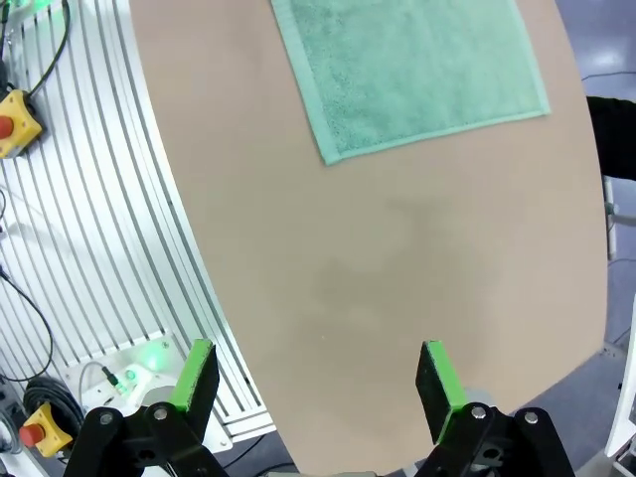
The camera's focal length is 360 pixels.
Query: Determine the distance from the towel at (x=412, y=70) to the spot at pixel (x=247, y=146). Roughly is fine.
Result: 21 cm
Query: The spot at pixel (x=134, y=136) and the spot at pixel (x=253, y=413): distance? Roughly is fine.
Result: 48 cm
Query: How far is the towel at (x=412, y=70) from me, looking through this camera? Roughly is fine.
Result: 37 cm
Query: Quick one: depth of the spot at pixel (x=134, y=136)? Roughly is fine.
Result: 45 cm
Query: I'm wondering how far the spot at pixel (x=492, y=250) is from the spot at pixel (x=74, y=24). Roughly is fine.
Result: 71 cm
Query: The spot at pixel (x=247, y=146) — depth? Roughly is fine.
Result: 36 cm
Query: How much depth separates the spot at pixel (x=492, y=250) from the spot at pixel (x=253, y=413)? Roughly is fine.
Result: 13 cm
